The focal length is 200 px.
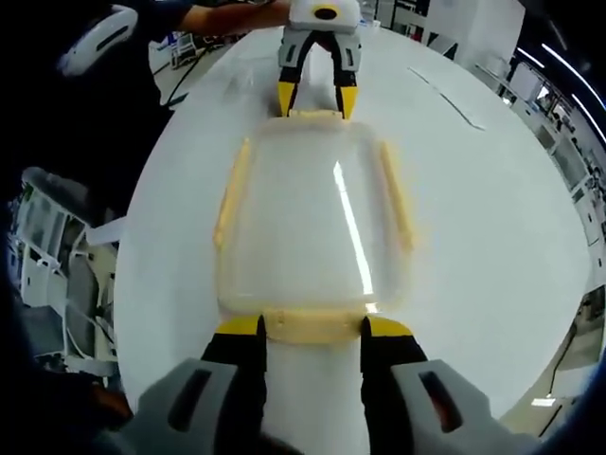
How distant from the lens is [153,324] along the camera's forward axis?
0.12 m

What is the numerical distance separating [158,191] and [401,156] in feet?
0.95

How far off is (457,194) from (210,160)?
0.29 metres

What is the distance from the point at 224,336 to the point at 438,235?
183 millimetres

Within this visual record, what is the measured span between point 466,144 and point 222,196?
348mm

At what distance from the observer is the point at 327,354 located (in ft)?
0.40

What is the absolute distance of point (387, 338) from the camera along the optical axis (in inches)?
3.05

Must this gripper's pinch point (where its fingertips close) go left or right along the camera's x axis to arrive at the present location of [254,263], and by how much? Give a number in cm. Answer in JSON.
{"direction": "left", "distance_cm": 5.7}

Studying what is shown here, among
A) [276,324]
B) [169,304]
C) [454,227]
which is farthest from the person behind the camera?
[454,227]

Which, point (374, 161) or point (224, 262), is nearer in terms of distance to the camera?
point (224, 262)

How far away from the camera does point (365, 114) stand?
23.6cm

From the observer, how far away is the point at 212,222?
0.17m

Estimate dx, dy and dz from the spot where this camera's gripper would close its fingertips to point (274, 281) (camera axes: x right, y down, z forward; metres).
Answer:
(-0.040, -0.019, 0.015)

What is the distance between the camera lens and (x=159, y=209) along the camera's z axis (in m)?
0.17

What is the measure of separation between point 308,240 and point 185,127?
27.9 centimetres

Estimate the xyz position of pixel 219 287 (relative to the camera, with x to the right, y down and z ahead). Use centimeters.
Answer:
(-7.5, 4.5, 14.1)

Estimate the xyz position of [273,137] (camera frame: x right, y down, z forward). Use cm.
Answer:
(-4.5, -10.3, 20.1)

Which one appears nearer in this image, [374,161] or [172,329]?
[172,329]

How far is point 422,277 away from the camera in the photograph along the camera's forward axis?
0.14 m

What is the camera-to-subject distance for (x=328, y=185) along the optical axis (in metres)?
0.18

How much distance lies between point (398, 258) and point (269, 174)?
0.455 feet

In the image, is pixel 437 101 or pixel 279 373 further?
pixel 437 101

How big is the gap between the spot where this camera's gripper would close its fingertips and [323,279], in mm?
26

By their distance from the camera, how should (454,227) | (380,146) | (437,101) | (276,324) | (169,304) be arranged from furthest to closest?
(437,101) → (380,146) → (454,227) → (169,304) → (276,324)

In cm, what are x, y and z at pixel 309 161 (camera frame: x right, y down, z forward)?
(-0.4, -6.9, 19.0)

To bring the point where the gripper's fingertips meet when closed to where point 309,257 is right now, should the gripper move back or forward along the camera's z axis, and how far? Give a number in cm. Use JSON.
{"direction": "forward", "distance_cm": 2.2}

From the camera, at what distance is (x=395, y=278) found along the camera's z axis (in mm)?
144
